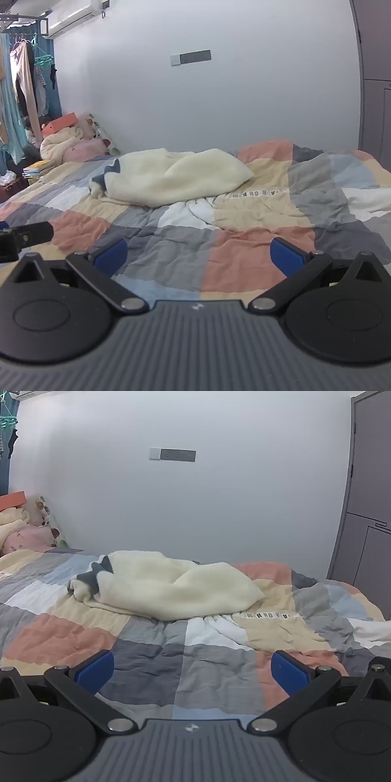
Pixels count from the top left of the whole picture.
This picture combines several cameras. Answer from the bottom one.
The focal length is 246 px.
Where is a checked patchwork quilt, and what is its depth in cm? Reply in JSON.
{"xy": [46, 631], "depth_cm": 47.2}
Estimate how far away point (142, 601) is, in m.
0.578
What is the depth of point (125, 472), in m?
1.639
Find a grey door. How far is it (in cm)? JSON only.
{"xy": [385, 505], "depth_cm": 111.6}
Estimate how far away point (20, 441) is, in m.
1.464
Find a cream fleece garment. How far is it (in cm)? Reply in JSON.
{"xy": [174, 586], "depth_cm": 62.0}
